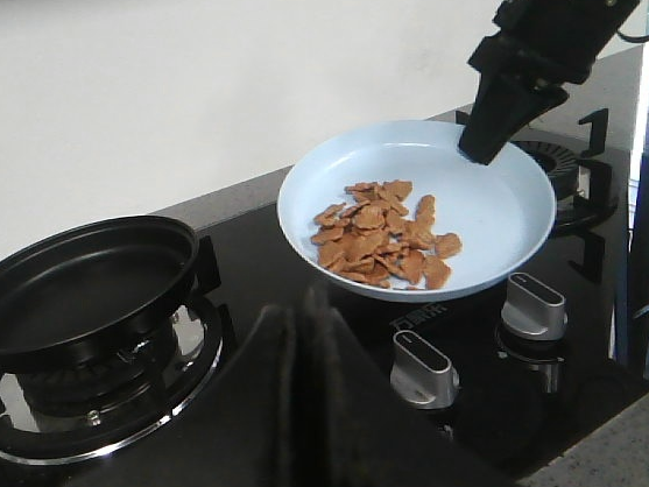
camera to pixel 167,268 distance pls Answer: 0.427 m
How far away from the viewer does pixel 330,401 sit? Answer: 0.083 m
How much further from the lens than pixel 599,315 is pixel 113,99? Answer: 0.204 m
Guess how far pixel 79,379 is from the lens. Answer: 0.371 m
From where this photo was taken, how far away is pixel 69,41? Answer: 0.569 m
